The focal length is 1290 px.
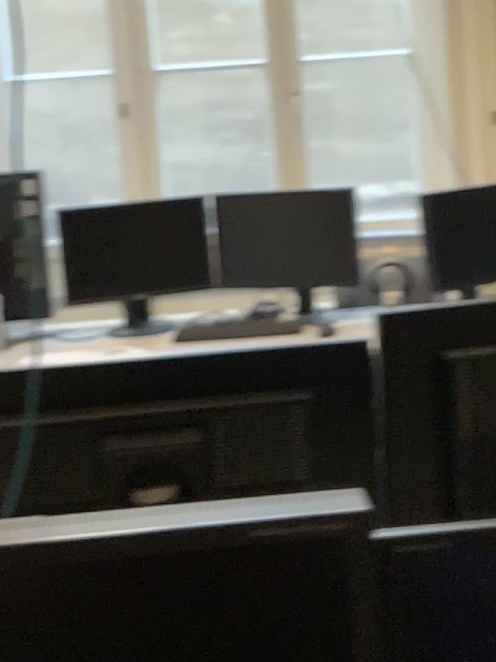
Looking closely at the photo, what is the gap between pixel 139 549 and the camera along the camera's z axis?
2.86 ft

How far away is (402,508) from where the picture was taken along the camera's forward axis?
163cm

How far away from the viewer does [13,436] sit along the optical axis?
5.20 ft

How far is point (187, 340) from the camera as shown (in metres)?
1.62

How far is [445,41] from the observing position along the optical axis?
4.86 meters

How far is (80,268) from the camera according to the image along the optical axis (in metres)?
4.82

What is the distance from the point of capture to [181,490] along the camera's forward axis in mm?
1558

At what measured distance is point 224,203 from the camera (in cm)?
482

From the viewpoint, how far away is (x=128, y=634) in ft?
2.90

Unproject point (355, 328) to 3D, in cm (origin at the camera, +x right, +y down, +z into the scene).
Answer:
(14, 0, 163)
